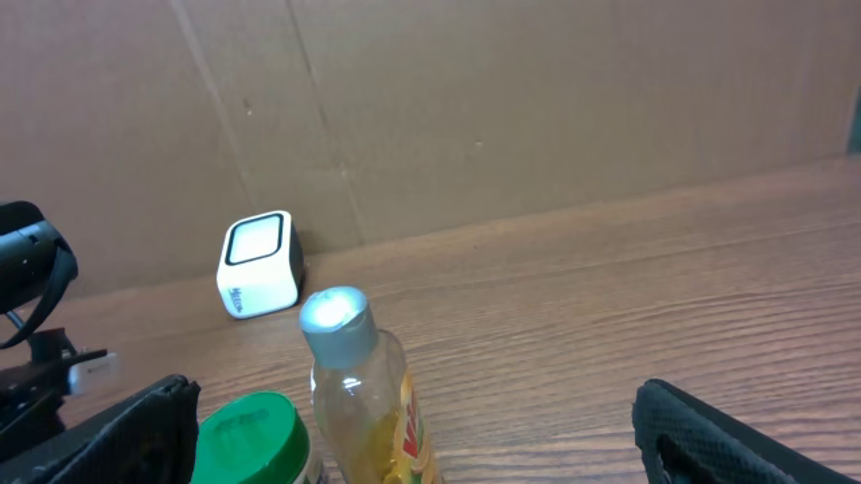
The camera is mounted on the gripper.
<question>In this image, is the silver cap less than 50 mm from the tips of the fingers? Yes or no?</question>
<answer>no</answer>
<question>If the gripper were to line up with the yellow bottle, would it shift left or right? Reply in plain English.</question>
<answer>Hmm, left.</answer>
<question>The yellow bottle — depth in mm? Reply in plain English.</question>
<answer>That's 193 mm.</answer>
